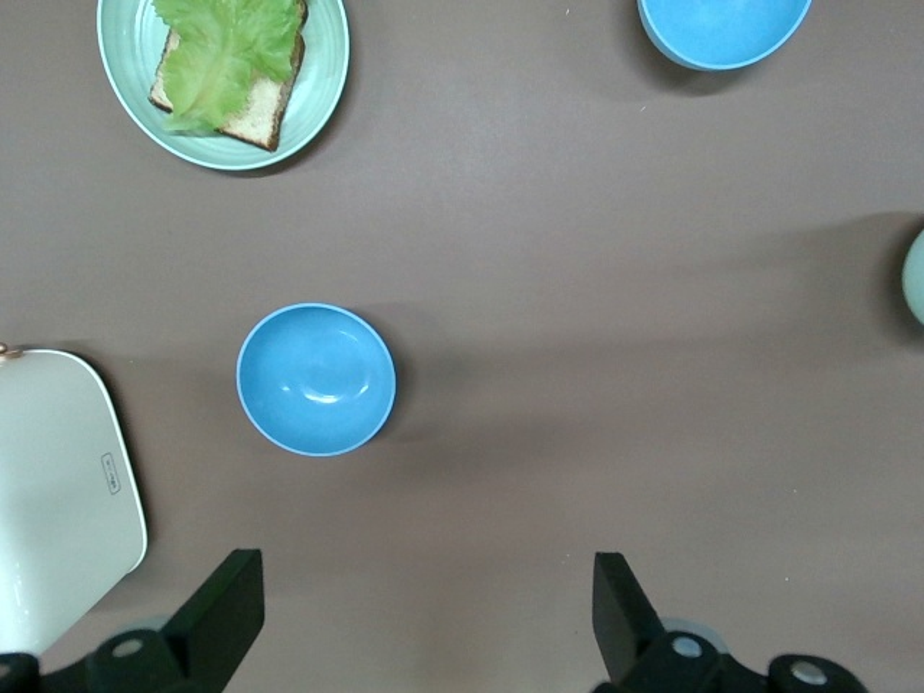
Q1. If the goal is to get the blue bowl at 316,381 farther from the photo's vertical midline, should I tap its left or right side?
A1. Right

Q2. If you counted objects on each side of the photo's vertical midline, which side's count, right or left, would include the plate at 314,88?
A2. Left

Q3. Would the horizontal pixel coordinate of the centre be smaller than that of the plate at 314,88?
A3. No

